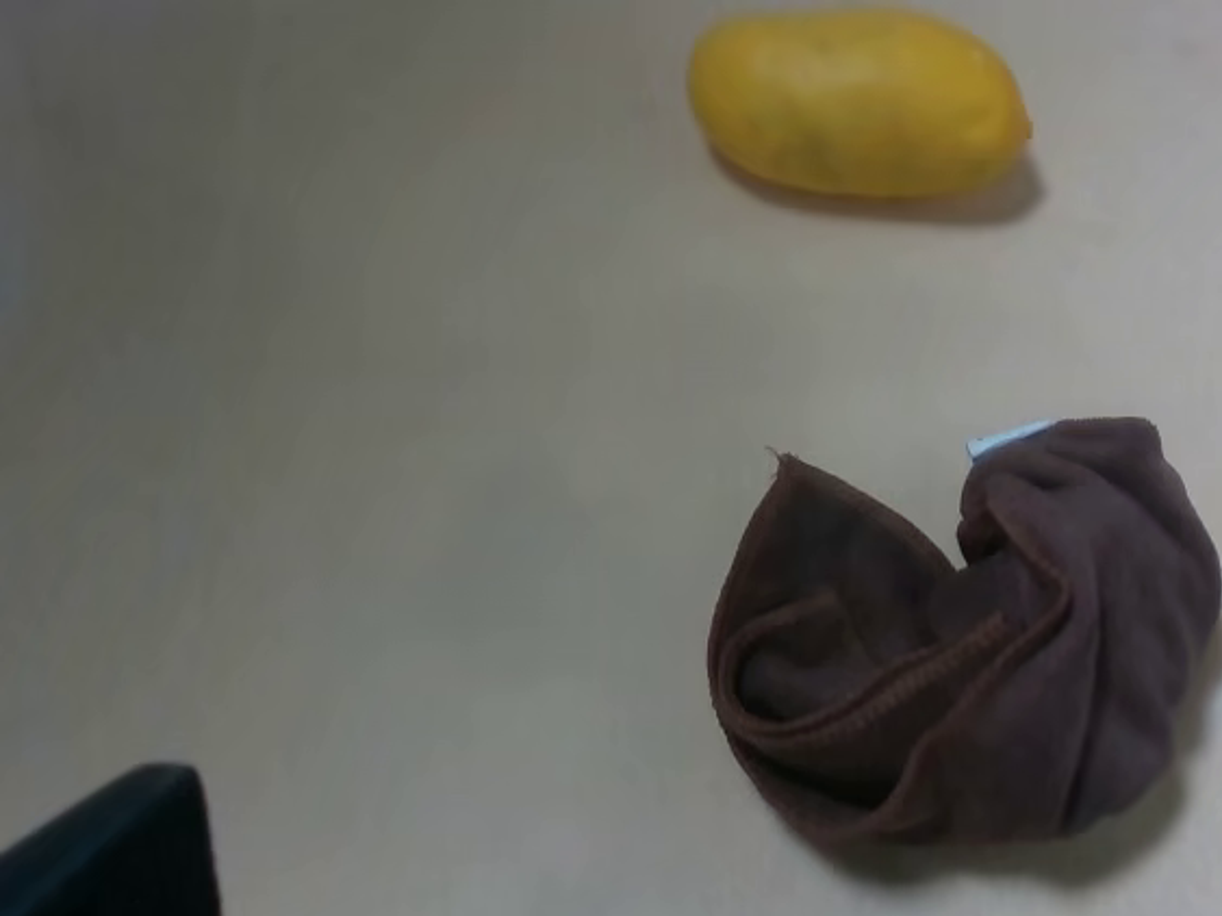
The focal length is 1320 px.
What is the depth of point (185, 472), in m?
0.421
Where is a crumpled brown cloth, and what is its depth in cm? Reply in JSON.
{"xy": [977, 641], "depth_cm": 32.4}
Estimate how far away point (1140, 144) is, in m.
0.495
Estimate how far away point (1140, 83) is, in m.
0.512
